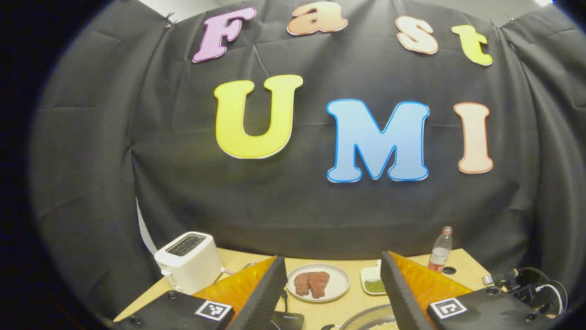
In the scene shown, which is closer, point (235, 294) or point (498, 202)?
point (235, 294)

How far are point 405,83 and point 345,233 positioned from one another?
69.7cm

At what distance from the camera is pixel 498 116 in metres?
0.523

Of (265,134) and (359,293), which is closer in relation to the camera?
(359,293)

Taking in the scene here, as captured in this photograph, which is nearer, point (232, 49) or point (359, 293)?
point (359, 293)

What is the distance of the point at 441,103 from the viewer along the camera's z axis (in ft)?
1.971

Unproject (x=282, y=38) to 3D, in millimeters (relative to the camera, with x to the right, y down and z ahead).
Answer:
(-72, -601, 704)

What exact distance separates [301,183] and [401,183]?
0.371 m

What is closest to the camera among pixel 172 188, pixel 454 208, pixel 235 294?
pixel 235 294

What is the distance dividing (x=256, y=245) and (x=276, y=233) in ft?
0.431

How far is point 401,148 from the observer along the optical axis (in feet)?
2.157

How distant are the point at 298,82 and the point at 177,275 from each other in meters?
0.845

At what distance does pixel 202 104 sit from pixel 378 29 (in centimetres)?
81.7

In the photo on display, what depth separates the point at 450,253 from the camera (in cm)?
59.6

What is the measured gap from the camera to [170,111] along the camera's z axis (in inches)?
31.96

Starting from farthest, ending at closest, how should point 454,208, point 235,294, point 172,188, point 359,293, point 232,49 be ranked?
point 172,188 > point 232,49 > point 454,208 > point 359,293 > point 235,294

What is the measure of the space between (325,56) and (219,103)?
46.7cm

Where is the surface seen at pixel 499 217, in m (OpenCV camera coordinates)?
(0.937, 0.280, 0.542)

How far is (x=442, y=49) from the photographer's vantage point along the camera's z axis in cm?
56.3

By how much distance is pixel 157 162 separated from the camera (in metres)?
0.835

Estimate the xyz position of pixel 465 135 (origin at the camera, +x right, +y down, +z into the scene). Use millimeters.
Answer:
(666, -141, 582)

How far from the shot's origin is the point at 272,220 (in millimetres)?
782

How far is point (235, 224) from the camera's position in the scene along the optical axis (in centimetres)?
81.4
